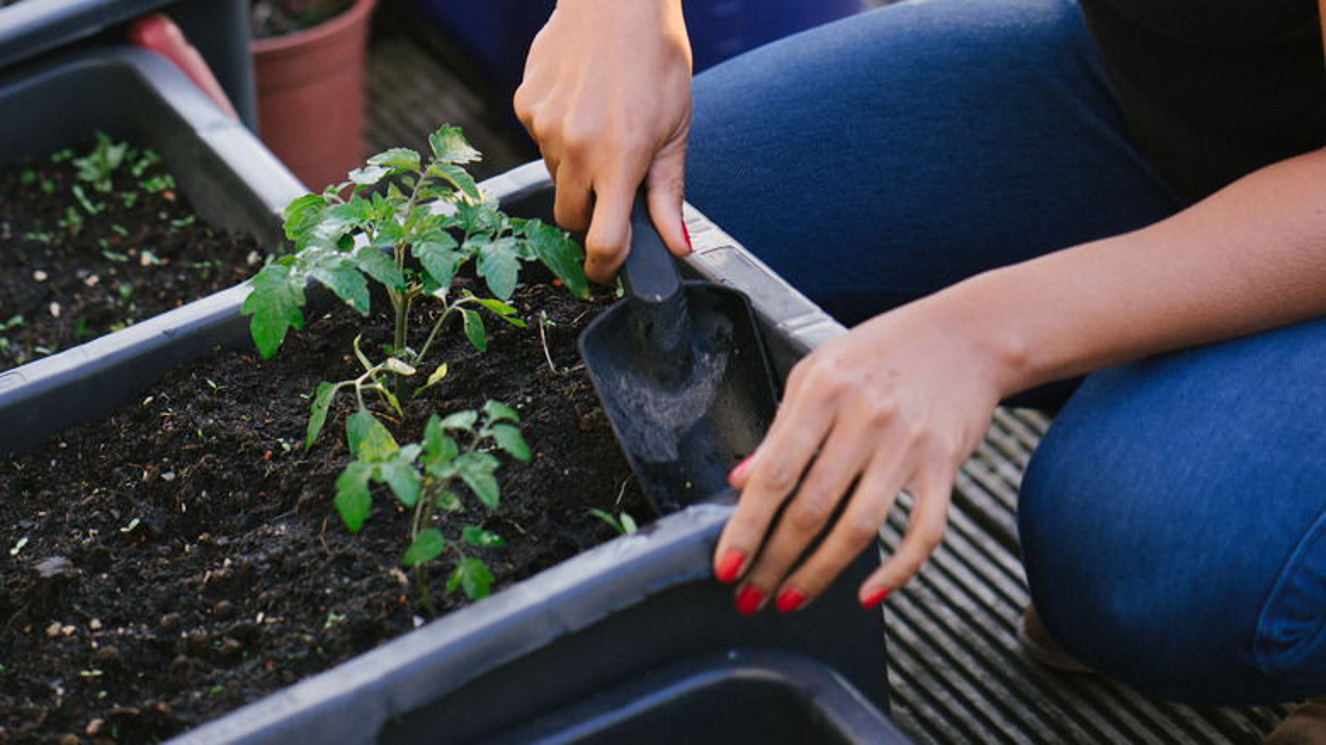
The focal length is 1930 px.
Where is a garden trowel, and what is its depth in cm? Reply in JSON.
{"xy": [679, 373], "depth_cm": 106.8}
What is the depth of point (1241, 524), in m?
0.994
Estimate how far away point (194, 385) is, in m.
1.111
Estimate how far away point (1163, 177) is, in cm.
126.6
